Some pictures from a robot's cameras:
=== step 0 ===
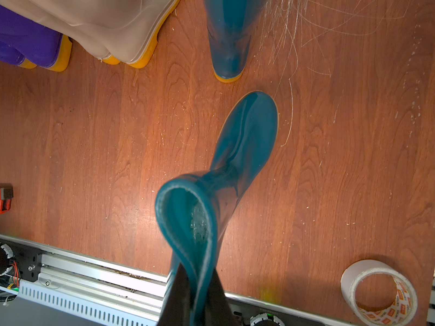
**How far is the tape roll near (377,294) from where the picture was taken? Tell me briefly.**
It's about 356 mm away.

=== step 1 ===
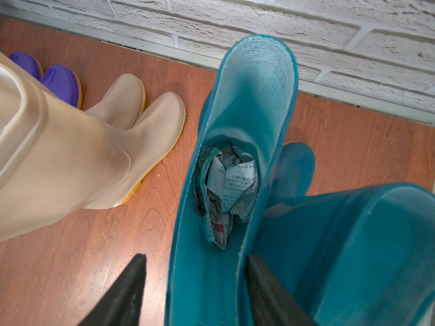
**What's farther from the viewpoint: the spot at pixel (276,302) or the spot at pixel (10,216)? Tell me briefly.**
The spot at pixel (10,216) lies farther out.

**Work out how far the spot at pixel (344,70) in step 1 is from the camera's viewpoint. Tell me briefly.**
I'd say 361 mm.

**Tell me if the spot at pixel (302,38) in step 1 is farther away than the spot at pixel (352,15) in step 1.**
Yes.

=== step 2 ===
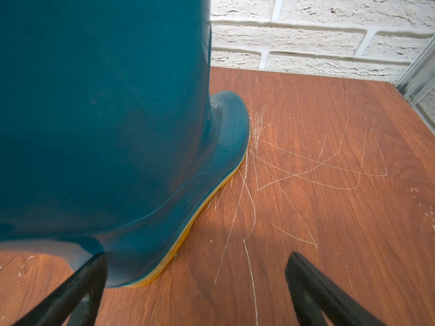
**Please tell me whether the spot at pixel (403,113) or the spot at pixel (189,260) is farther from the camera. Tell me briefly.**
The spot at pixel (403,113) sits farther back.

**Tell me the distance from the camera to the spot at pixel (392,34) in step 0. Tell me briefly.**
337 mm, roughly.

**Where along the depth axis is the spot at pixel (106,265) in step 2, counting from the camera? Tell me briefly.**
It's roughly 81 mm from the lens.

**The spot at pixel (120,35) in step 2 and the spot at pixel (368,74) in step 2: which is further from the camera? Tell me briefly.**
The spot at pixel (368,74) in step 2, I'd say.

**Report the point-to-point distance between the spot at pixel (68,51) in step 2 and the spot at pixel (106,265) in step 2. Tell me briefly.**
approx 83 mm

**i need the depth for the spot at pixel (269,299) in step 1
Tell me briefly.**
Its depth is about 71 mm.

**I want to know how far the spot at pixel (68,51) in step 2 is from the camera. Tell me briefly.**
It's roughly 49 mm from the lens.

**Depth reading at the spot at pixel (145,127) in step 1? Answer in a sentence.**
The camera is 310 mm from the spot at pixel (145,127) in step 1.

